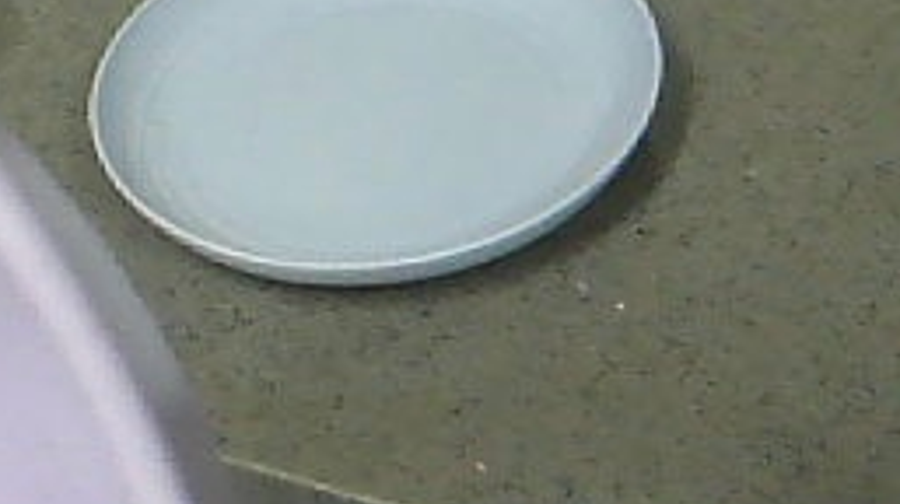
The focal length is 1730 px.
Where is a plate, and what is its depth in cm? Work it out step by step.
Pixel: (372, 96)
Endpoints: (92, 94), (656, 94)
Size in the image = 656 − 92 = 564 px
Physical size ≈ 22.0 cm
Distance from the camera = focal length × physical size / size in the image = 1730 × 22.0 / 564 = 67.5 cm
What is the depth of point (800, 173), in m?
0.64
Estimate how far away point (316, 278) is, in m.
0.61
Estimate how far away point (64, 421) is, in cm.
13.5
